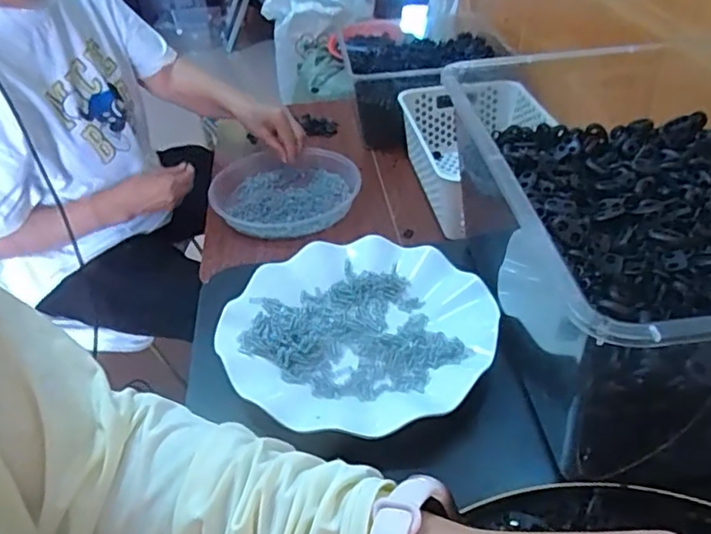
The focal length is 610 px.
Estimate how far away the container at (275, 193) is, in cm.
99.4
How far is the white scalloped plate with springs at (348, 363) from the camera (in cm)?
43.0
